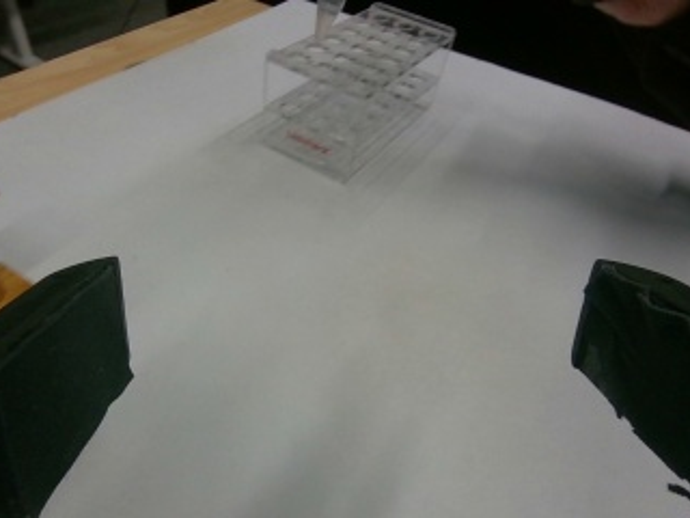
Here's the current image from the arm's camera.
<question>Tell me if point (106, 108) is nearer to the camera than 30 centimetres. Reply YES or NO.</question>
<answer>NO.</answer>
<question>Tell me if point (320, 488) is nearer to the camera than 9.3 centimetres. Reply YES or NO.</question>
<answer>NO.</answer>
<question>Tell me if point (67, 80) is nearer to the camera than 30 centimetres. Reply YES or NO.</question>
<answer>NO.</answer>
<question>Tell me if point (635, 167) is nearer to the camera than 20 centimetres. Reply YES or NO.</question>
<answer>NO.</answer>
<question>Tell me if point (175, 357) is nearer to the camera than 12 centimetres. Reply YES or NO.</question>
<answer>NO.</answer>
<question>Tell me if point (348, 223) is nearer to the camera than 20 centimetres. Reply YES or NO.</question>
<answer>NO.</answer>
